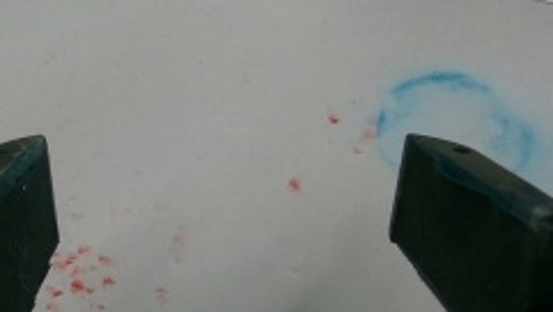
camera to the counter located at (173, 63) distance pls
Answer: Around 20.5 centimeters
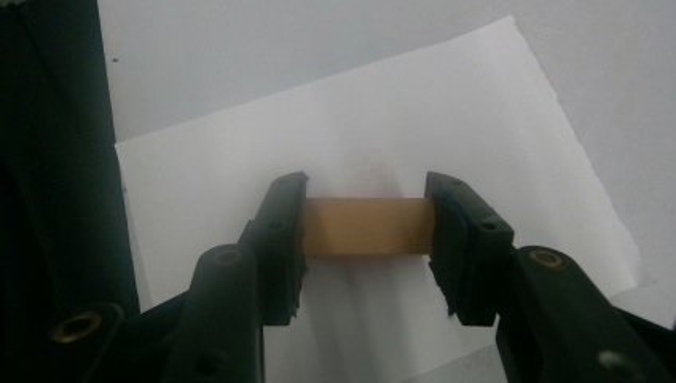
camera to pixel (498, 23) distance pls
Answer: Around 13.2 centimeters
